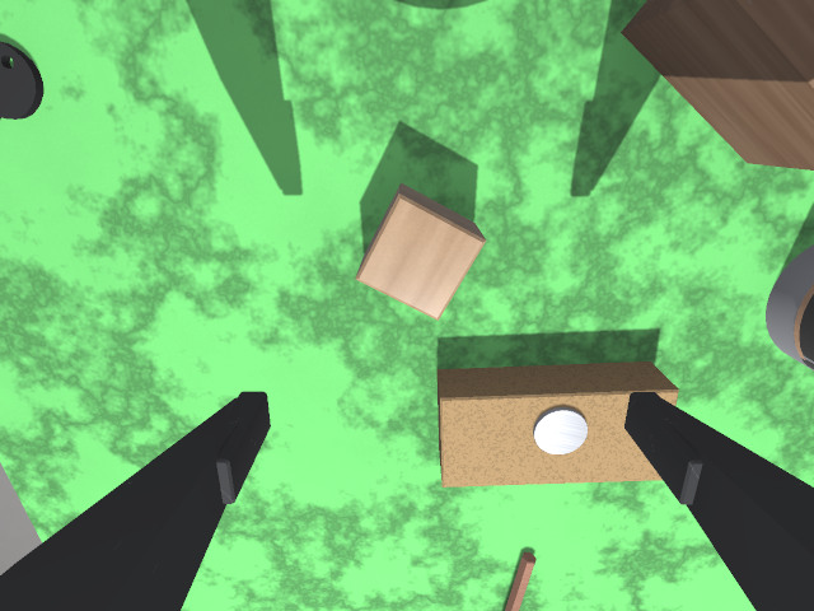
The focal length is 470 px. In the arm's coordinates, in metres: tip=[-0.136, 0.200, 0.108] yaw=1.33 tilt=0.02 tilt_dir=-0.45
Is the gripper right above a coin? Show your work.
Coin: pixel (560, 430)
Going straight down, the gripper lands at: (434, 308)
Gap right in the image ≈ 0.047 m
Gap up in the image ≈ -0.040 m
Image right, in the arm's axes = (cos(yaw), sin(yaw)) = (cos(1.33), sin(1.33)) = (0.238, 0.971)
Image up, in the arm's axes = (-sin(yaw), cos(yaw)) = (-0.971, 0.238)
Move = gap right × image right + gap up × image up = 0.047 × (0.238, 0.971) + (-0.040) × (-0.971, 0.238) = (0.050, 0.036) m
Target = tip + move = (-0.136, 0.200) + (0.050, 0.036) = (-0.086, 0.236) m
Distance to move = √(0.050² + 0.036²) = 0.062 m
Lined up (within 0.02 m)? 0.062 ≥ 0.02, so no
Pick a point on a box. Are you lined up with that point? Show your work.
Box: pixel (510, 413)
Going straight down, the gripper lands at: (434, 308)
Gap right in the image ≈ 0.028 m
Gap up in the image ≈ -0.033 m
Image right, in the arm's axes = (cos(yaw), sin(yaw)) = (cos(1.33), sin(1.33)) = (0.238, 0.971)
Image up, in the arm's axes = (-sin(yaw), cos(yaw)) = (-0.971, 0.238)
Move = gap right × image right + gap up × image up = 0.028 × (0.238, 0.971) + (-0.033) × (-0.971, 0.238) = (0.039, 0.019) m
Target = tip + move = (-0.136, 0.200) + (0.039, 0.019) = (-0.097, 0.219) m
Distance to move = √(0.039² + 0.019²) = 0.043 m
Lined up (within 0.02 m)? 0.043 ≥ 0.02, so no
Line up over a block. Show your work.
Block: pixel (420, 252)
Going straight down, the gripper lands at: (434, 308)
Gap right in the image ≈ -0.006 m
Gap up in the image ≈ 0.030 m
Image right, in the arm's axes = (cos(yaw), sin(yaw)) = (cos(1.33), sin(1.33)) = (0.238, 0.971)
Image up, in the arm's axes = (-sin(yaw), cos(yaw)) = (-0.971, 0.238)
Move = gap right × image right + gap up × image up = -0.006 × (0.238, 0.971) + 0.030 × (-0.971, 0.238) = (-0.031, 0.001) m
Target = tip + move = (-0.136, 0.200) + (-0.031, 0.001) = (-0.167, 0.201) m
Distance to move = √((-0.031)² + 0.001²) = 0.031 m
Already lined up (within 0.02 m)? 0.031 ≥ 0.02, so no
